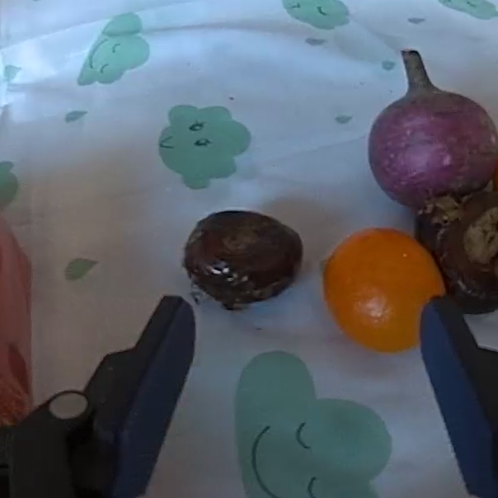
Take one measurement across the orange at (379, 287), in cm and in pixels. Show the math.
True size ≈ 3.5 cm
Endpoints: (352, 338), (408, 236)
Size in the image = √((408 − 352)² + (338 − 236)²) = 116 px
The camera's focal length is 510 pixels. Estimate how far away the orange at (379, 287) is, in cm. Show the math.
Distance from the camera = focal length × true size ÷ size in the image = 510 × 3.5 ÷ 116 = 15.4 cm
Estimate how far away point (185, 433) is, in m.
0.134
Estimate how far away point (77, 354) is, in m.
0.154
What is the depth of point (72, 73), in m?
0.298
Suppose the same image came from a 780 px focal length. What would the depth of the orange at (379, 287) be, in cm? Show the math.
Distance from the camera = focal length × true size ÷ size in the image = 780 × 3.5 ÷ 116 = 23.5 cm
